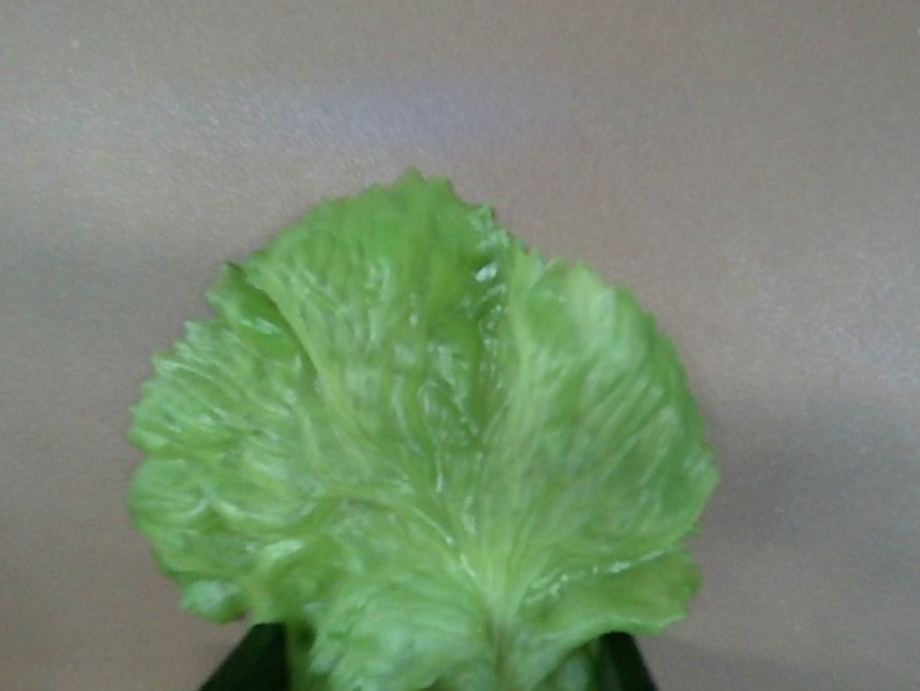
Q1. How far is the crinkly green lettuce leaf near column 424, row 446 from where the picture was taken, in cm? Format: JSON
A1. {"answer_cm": 12.2}

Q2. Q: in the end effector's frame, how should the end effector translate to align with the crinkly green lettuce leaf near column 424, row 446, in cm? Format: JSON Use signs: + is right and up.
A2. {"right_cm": -0.2, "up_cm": 5.8}

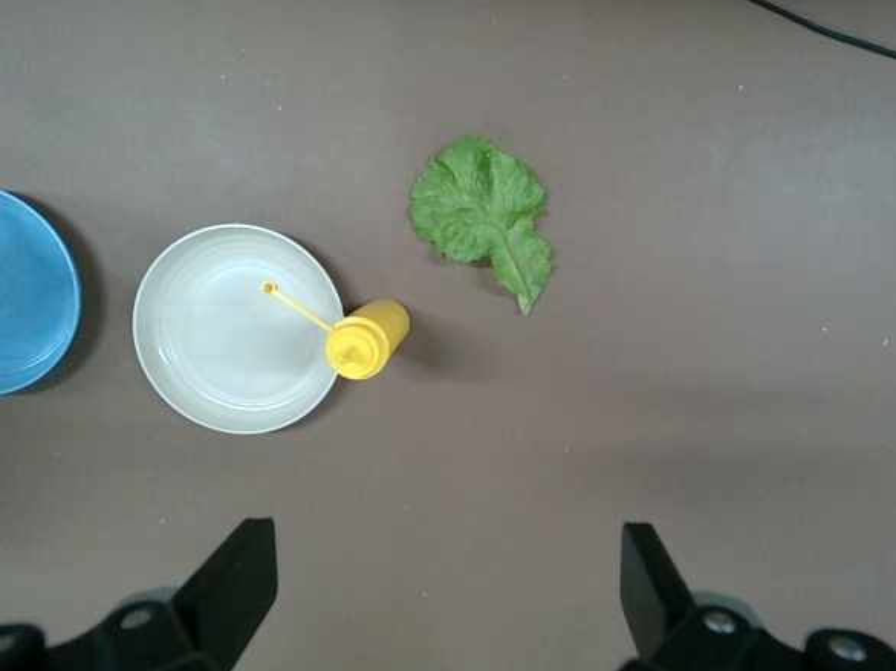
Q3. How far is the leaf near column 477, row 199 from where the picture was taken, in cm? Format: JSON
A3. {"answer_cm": 55.0}

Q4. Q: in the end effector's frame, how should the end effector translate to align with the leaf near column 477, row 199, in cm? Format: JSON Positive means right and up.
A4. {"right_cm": 0.0, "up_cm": 12.6}

